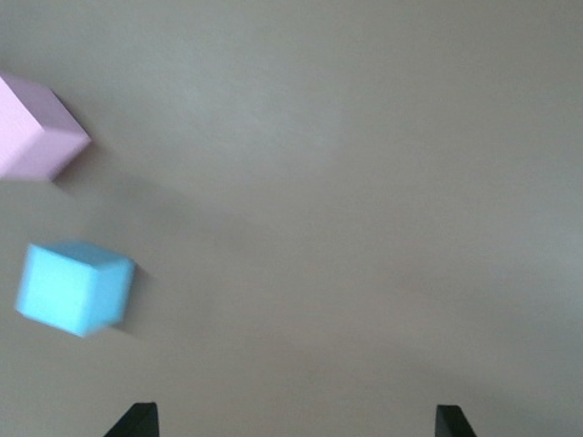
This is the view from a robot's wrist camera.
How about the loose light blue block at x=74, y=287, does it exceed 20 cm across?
No.

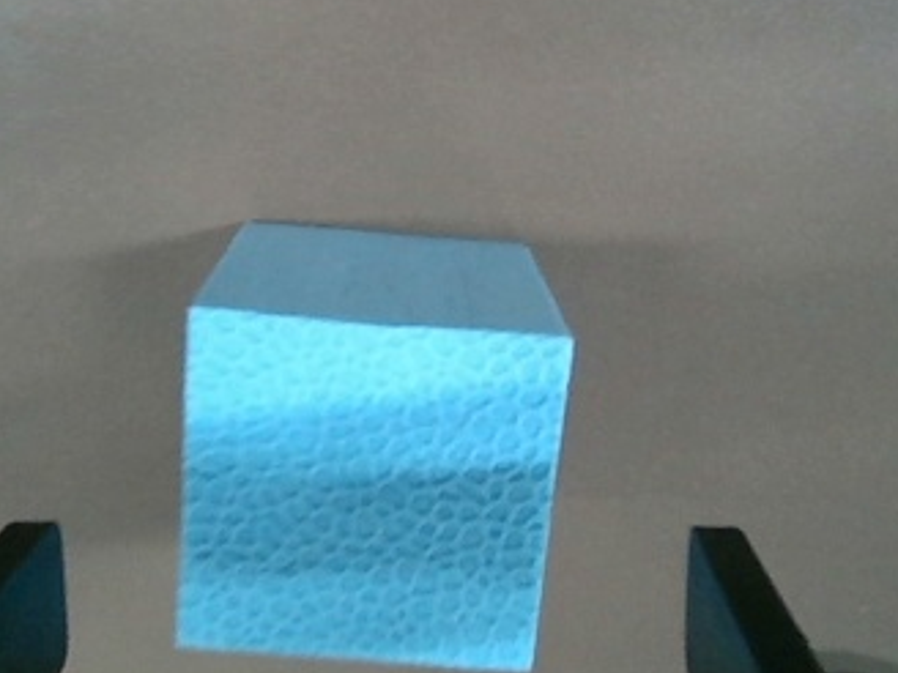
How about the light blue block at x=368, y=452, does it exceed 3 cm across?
Yes.

